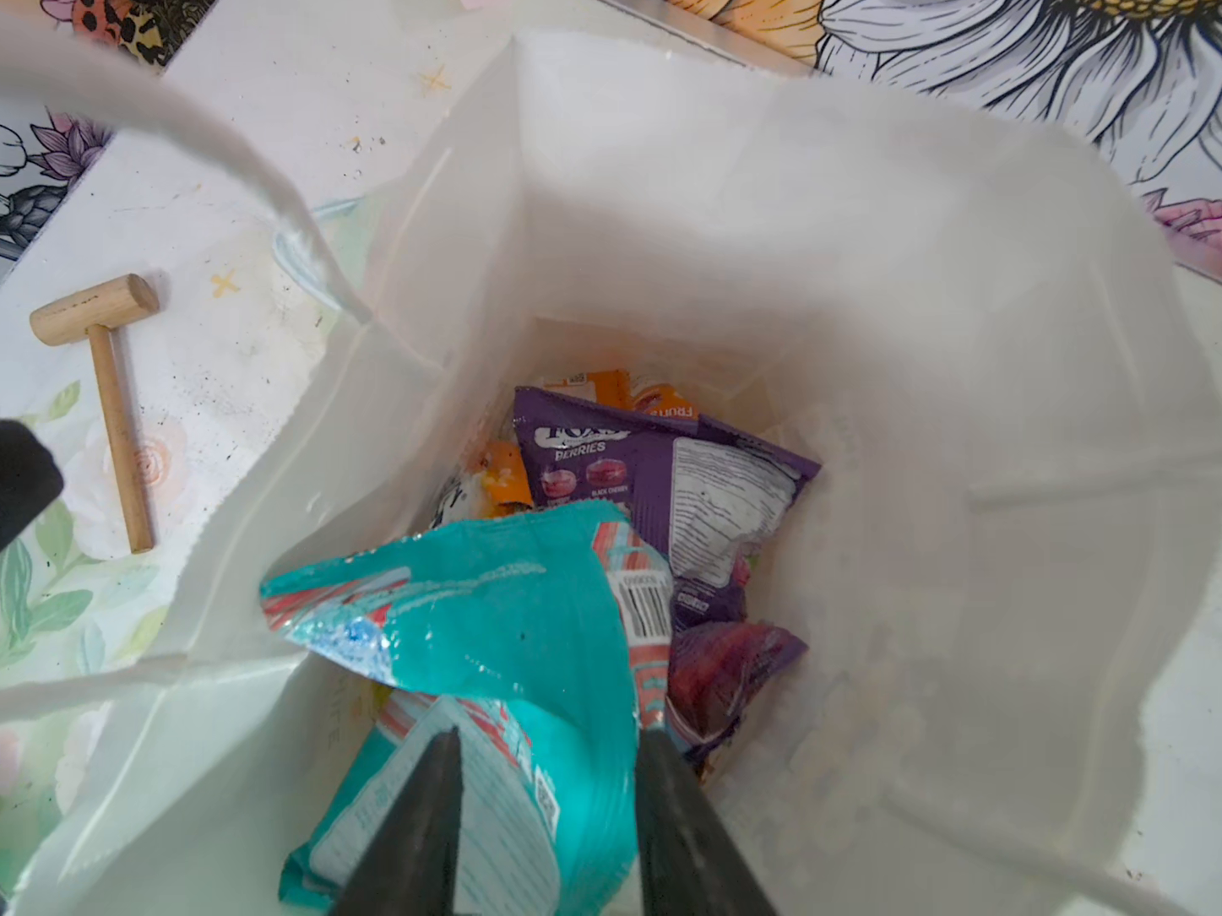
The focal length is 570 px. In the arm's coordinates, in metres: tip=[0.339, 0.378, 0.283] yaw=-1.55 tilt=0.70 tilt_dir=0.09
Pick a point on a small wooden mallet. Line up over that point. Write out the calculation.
Small wooden mallet: pixel (104, 376)
Going straight down, the gripper lands at: (548, 723)
Error right in the image ≈ -0.315 m
Error up in the image ≈ 0.159 m
Image right, in the arm's axes = (cos(yaw), sin(yaw)) = (cos(-1.55), sin(-1.55)) = (0.021, -1.000)
Image up, in the arm's axes = (-sin(yaw), cos(yaw)) = (1.000, 0.021)
Move = error right × image right + error up × image up = -0.315 × (0.021, -1.000) + 0.159 × (1.000, 0.021) = (0.152, 0.318) m
New position = tip + move = (0.339, 0.378) + (0.152, 0.318) = (0.491, 0.696) m
Distance to move = √(0.152² + 0.318²) = 0.352 m
Lined up before the move (within 0.02 m)? 0.352 ≥ 0.02, so no
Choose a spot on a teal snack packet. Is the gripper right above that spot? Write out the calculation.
Teal snack packet: pixel (499, 631)
Going straight down, the gripper lands at: (548, 723)
Error right in the image ≈ -0.011 m
Error up in the image ≈ 0.018 m
Image right, in the arm's axes = (cos(yaw), sin(yaw)) = (cos(-1.55), sin(-1.55)) = (0.021, -1.000)
Image up, in the arm's axes = (-sin(yaw), cos(yaw)) = (1.000, 0.021)
Move = error right × image right + error up × image up = -0.011 × (0.021, -1.000) + 0.018 × (1.000, 0.021) = (0.018, 0.011) m
New position = tip + move = (0.339, 0.378) + (0.018, 0.011) = (0.357, 0.389) m
Distance to move = √(0.018² + 0.011²) = 0.021 m
Lined up (within 0.02 m)? 0.021 ≥ 0.02, so no
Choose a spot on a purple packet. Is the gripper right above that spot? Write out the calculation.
Purple packet: pixel (699, 482)
Going straight down, the gripper lands at: (548, 723)
Error right in the image ≈ 0.056 m
Error up in the image ≈ 0.063 m
Image right, in the arm's axes = (cos(yaw), sin(yaw)) = (cos(-1.55), sin(-1.55)) = (0.021, -1.000)
Image up, in the arm's axes = (-sin(yaw), cos(yaw)) = (1.000, 0.021)
Move = error right × image right + error up × image up = 0.056 × (0.021, -1.000) + 0.063 × (1.000, 0.021) = (0.064, -0.055) m
New position = tip + move = (0.339, 0.378) + (0.064, -0.055) = (0.403, 0.323) m
Distance to move = √(0.064² + (-0.055)²) = 0.084 m
Lined up (within 0.02 m)? 0.084 ≥ 0.02, so no
